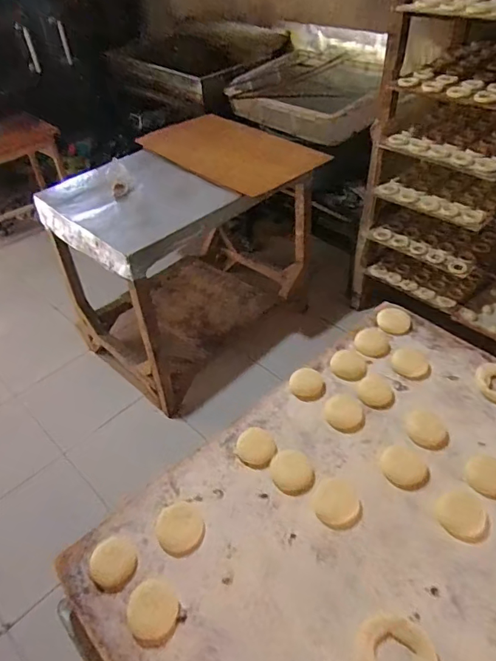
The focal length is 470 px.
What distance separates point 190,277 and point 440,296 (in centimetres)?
103.0

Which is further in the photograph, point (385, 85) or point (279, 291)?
point (279, 291)

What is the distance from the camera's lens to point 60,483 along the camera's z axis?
66.95 inches

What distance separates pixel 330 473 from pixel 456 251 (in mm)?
1417

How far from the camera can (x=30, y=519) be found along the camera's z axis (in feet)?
5.410

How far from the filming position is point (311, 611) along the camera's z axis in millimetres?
461

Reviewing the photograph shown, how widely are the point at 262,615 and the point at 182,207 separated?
138.6cm

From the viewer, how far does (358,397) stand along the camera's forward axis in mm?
639

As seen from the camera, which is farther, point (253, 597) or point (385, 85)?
point (385, 85)

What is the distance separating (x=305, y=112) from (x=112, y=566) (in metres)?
1.706

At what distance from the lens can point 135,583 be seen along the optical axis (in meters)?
0.486

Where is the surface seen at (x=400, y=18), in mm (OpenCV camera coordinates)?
(448, -914, 1385)

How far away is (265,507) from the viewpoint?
0.537 meters

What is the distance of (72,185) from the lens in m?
1.705

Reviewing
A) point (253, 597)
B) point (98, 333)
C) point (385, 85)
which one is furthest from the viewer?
point (98, 333)

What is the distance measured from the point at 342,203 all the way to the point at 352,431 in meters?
1.423

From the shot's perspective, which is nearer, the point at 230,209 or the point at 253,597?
the point at 253,597

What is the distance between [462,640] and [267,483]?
23.7 centimetres

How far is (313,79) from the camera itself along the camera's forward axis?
217.1 centimetres

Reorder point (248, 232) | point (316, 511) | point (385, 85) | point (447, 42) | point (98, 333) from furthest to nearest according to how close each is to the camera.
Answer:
point (248, 232), point (98, 333), point (447, 42), point (385, 85), point (316, 511)

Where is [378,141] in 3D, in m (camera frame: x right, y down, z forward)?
(0.465, -0.672, 1.678)

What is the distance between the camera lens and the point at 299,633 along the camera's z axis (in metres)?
0.448

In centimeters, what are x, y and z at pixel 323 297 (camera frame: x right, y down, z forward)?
(33.0, -14.6, 208.0)
